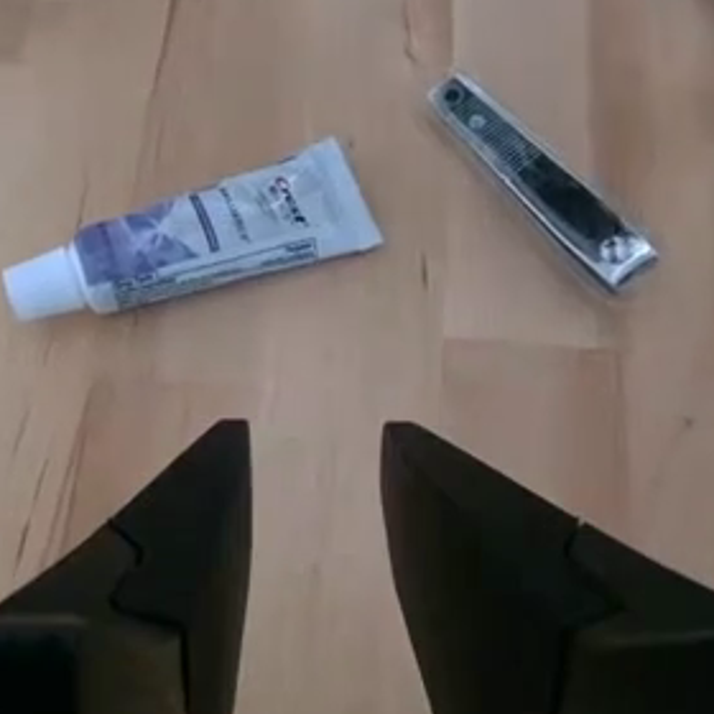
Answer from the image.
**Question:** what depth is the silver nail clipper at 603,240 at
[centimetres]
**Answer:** 21 cm

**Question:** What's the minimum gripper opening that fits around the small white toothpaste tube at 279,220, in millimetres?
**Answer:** 26 mm

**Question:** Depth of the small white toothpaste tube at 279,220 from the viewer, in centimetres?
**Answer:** 23 cm

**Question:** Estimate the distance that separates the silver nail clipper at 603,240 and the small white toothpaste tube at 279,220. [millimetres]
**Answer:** 84 mm

